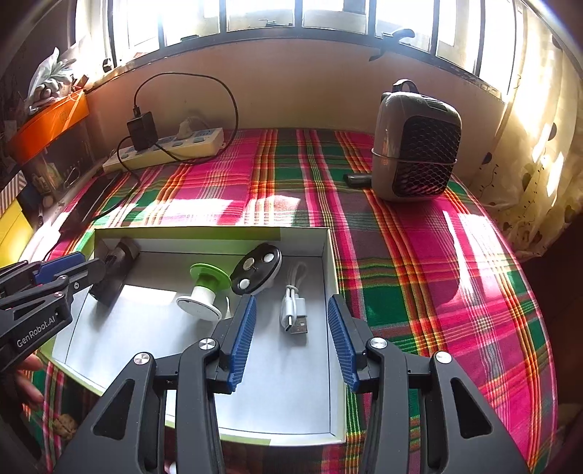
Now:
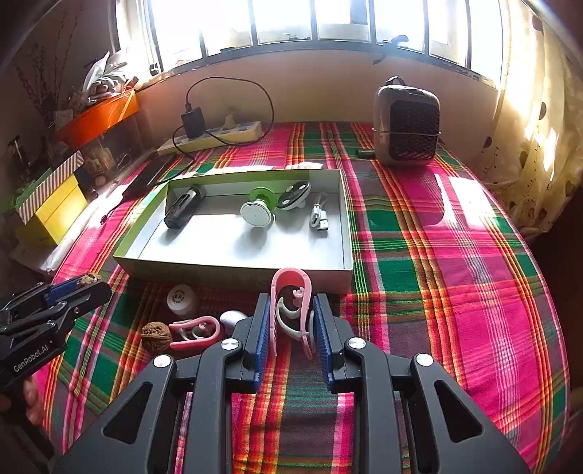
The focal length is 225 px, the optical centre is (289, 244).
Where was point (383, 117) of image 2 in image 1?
[390, 137]
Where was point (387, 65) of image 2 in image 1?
[386, 62]
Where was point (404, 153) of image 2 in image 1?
[412, 188]
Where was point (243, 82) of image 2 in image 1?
[205, 79]
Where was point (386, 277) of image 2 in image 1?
hidden
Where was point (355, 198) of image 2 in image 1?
[347, 265]
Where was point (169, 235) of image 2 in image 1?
[99, 314]
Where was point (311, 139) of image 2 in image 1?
[285, 154]
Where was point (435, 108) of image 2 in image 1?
[457, 128]
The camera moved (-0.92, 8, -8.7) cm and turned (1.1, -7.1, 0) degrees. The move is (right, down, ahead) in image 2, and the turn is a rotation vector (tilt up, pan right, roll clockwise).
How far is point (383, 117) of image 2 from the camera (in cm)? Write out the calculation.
Same point in image 1: (390, 137)
Lens distortion: too large to triangulate
Estimated depth ≈ 26.9 cm
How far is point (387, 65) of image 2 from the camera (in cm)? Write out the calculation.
Same point in image 1: (386, 62)
Lens distortion: too large to triangulate
Estimated depth ≈ 36.4 cm
